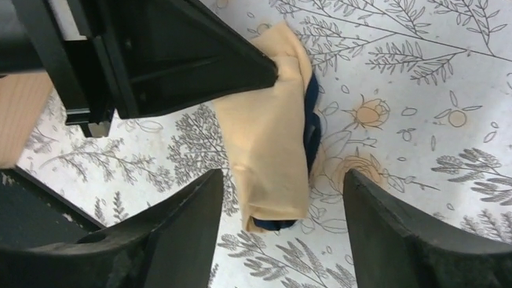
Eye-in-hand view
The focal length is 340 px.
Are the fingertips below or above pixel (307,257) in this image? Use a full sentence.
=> In the image, the fingertips are above pixel (307,257).
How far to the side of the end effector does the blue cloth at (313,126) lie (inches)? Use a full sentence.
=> Lining my fingers up with the blue cloth at (313,126) takes a sideways move of 0.7in right.
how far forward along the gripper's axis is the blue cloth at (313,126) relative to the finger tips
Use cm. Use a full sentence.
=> The blue cloth at (313,126) lies ahead of the gripper tips, along the gripper axis, by 5.4cm.
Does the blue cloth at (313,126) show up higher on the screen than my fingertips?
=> Yes.
